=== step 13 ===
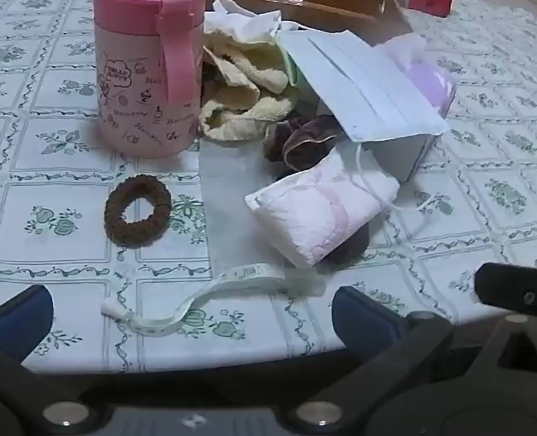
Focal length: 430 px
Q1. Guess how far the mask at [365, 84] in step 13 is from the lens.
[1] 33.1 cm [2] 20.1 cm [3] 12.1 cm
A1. 1

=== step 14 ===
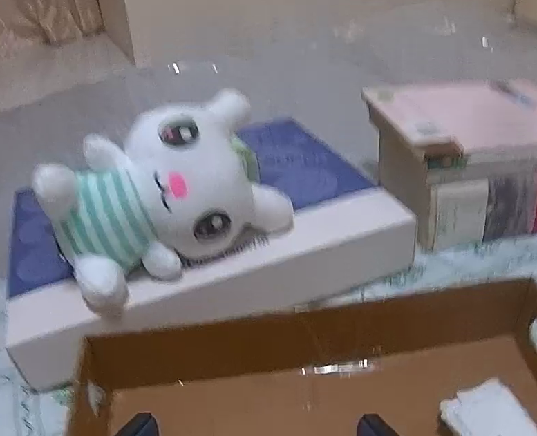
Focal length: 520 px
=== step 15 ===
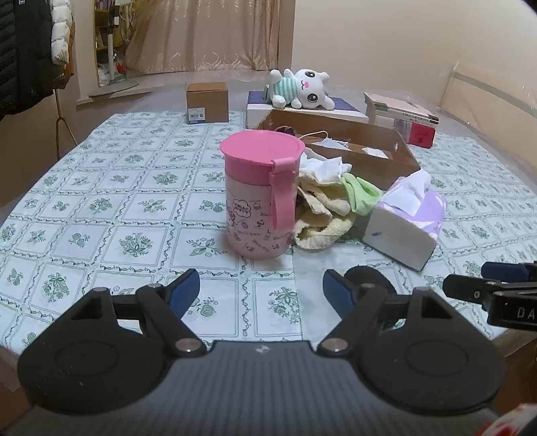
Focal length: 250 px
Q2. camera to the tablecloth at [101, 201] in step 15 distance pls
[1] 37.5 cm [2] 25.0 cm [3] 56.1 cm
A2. 1

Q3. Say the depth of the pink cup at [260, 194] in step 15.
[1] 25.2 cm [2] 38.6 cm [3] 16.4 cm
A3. 1

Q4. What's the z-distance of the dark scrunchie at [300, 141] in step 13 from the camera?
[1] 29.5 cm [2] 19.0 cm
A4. 1

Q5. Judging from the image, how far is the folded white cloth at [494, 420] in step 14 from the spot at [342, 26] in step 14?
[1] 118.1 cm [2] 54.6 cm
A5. 1

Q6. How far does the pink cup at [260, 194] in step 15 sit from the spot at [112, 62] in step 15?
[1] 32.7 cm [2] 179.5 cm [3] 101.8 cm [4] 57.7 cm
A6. 2

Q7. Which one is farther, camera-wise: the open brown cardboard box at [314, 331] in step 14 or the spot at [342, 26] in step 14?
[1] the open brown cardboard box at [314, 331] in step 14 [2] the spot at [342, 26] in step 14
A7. 2

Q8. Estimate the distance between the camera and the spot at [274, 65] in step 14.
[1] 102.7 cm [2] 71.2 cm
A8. 1

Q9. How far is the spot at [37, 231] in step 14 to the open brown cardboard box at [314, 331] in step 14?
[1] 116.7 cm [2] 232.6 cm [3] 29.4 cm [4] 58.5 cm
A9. 3

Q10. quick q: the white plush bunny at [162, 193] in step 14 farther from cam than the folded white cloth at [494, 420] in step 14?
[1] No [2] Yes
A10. 2

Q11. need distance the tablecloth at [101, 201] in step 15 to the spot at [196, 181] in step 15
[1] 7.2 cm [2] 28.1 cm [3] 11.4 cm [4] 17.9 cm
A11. 4

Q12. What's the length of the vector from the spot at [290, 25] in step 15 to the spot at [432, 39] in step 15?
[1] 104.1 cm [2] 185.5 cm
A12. 1

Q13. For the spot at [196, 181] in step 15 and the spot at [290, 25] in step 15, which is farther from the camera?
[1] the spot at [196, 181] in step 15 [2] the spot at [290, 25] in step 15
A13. 2

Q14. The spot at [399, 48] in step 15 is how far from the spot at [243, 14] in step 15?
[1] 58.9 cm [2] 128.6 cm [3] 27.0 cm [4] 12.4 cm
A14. 2

